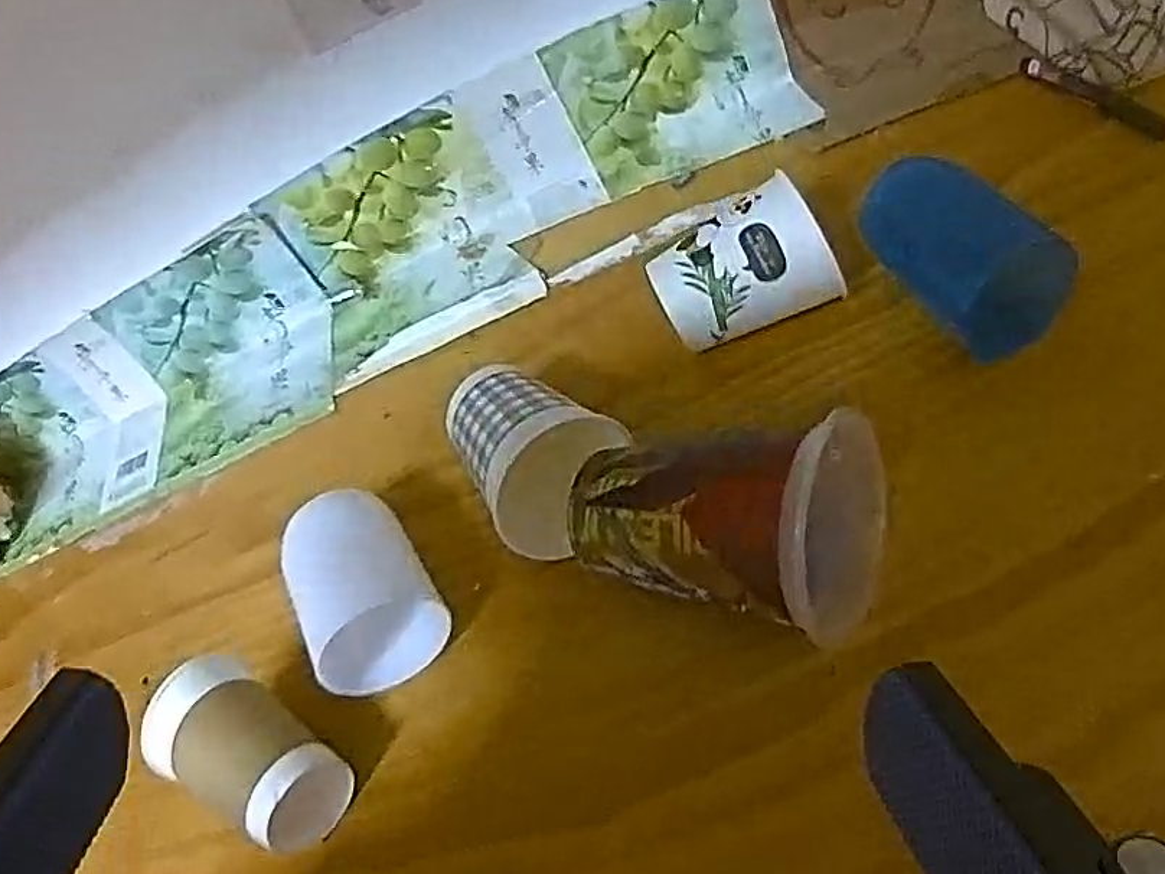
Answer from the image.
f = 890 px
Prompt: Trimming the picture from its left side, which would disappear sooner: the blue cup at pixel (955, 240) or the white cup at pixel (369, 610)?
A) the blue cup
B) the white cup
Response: B)

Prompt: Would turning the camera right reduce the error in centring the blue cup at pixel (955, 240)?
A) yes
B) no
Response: A)

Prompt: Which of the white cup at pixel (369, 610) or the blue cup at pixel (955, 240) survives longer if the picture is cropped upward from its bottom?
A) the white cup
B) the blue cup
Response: B)

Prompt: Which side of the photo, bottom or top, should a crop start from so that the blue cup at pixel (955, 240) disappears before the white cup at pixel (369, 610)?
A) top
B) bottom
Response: A)

